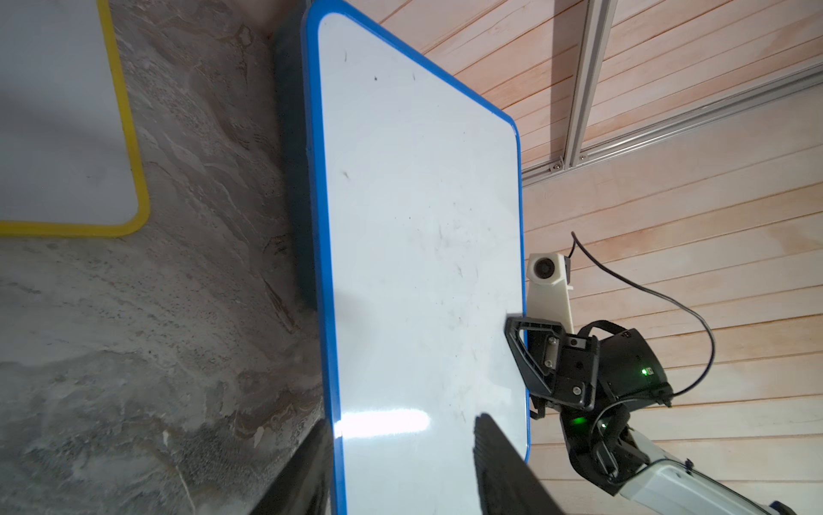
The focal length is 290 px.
TCP delta to the blue-rimmed whiteboard seen at x=416, y=149 - right by 0.3 inches / up by 2.6 inches / forward by 5.1 inches
